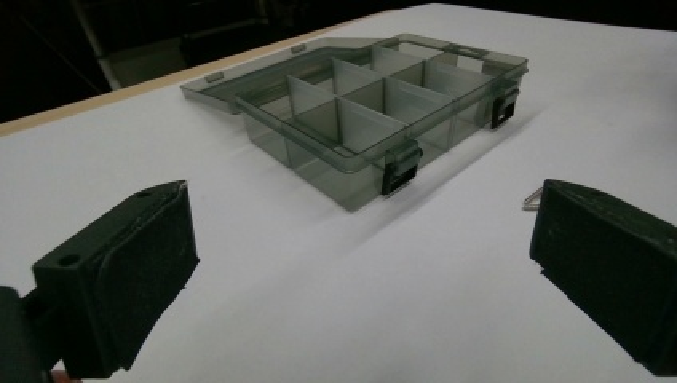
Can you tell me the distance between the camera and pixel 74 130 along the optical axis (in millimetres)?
314

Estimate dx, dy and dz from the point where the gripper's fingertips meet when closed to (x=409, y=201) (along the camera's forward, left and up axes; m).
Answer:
(0.097, -0.033, 0.000)

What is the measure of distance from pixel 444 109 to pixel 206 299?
175 millimetres

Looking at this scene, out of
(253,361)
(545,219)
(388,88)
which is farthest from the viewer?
(388,88)

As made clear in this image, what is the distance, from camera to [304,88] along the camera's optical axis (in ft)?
0.886

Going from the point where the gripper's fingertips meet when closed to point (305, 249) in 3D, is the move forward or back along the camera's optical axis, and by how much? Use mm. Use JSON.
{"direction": "forward", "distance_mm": 71}

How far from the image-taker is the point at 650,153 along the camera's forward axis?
0.771 feet

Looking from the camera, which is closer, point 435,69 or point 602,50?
point 435,69

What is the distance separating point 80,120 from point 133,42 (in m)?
1.322

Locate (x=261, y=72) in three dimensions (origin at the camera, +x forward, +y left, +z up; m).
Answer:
(0.395, 0.087, 0.135)

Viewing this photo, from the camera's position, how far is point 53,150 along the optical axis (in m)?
0.285

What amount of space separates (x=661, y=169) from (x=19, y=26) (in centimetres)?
185.2

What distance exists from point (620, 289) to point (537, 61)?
0.399 meters

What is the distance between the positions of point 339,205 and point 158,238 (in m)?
0.143

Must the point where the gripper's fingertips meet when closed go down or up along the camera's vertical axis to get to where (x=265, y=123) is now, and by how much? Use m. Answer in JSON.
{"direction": "up", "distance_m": 0.052}

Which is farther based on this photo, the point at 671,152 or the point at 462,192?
the point at 671,152

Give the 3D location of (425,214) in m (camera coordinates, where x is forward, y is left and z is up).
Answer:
(0.200, -0.051, -0.014)

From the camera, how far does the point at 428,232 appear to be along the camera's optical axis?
189 millimetres

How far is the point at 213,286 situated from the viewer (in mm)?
169

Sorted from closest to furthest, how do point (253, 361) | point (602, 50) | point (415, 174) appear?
point (253, 361), point (415, 174), point (602, 50)

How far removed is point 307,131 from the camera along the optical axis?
23.8cm

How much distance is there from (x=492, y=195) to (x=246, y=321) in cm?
15.7

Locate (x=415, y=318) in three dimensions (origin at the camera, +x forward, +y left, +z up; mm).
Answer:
(150, -34, -55)

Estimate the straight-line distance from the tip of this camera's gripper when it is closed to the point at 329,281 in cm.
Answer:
6.8

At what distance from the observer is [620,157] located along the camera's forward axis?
0.767 ft

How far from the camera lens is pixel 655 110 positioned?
0.282m
